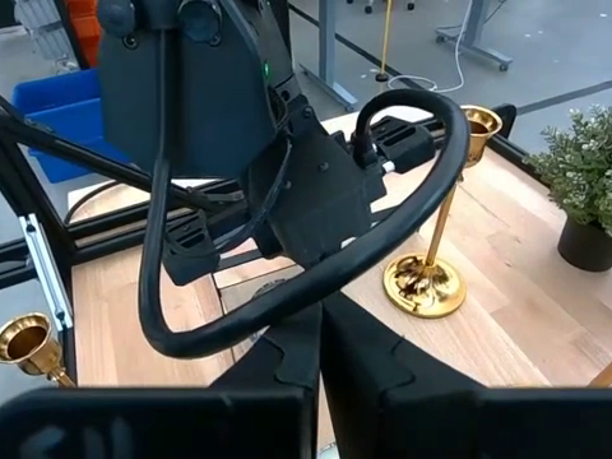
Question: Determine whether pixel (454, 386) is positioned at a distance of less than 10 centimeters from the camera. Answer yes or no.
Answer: Yes.

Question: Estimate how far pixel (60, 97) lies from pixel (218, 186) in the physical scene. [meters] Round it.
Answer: 1.92 meters.

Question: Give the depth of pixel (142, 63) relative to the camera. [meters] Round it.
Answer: 0.14 meters.

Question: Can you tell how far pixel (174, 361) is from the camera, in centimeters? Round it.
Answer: 47 centimeters.

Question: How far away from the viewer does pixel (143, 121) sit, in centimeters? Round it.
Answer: 15 centimeters.

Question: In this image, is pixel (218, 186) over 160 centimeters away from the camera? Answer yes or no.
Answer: No.

